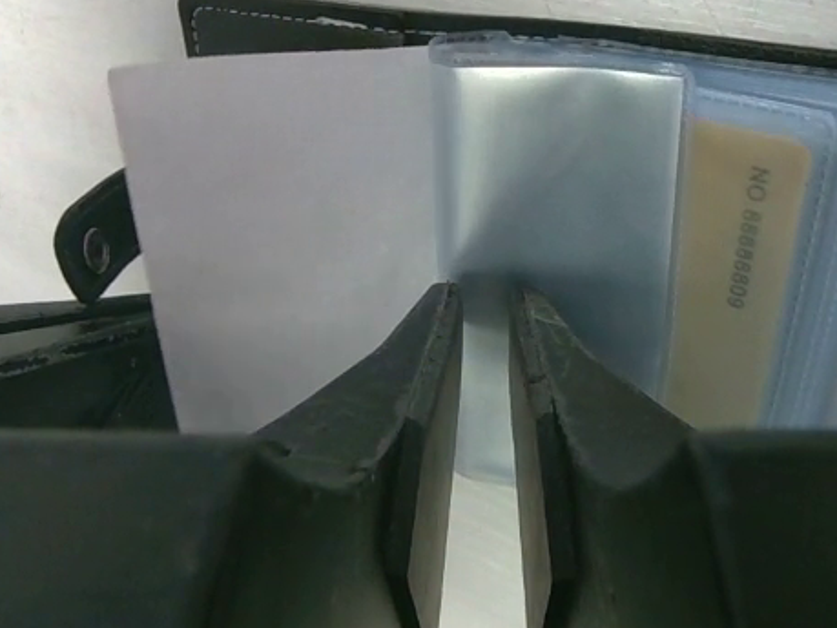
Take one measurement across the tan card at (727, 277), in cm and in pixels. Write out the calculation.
Physical size: about 1.7 cm
Edges: (680, 272), (788, 285)
Apparent size = sqrt((788 - 680)^2 + (285 - 272)^2) = 109 px
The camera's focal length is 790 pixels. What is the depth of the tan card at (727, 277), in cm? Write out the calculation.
Depth = focal length * physical size / apparent size = 790 * 1.7 / 109 = 12.3 cm
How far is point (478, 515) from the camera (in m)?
0.20
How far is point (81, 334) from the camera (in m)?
0.15
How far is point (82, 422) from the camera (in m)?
0.15
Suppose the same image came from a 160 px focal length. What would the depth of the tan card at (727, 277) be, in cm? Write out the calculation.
Depth = focal length * physical size / apparent size = 160 * 1.7 / 109 = 2.5 cm
